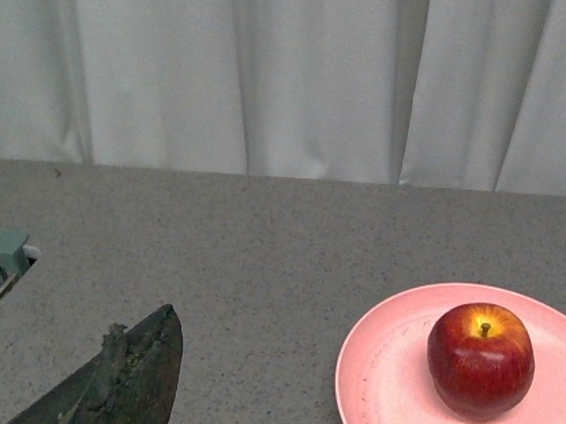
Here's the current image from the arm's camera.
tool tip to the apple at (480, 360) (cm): 29
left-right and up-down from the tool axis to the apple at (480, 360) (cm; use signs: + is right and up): (8, -20)
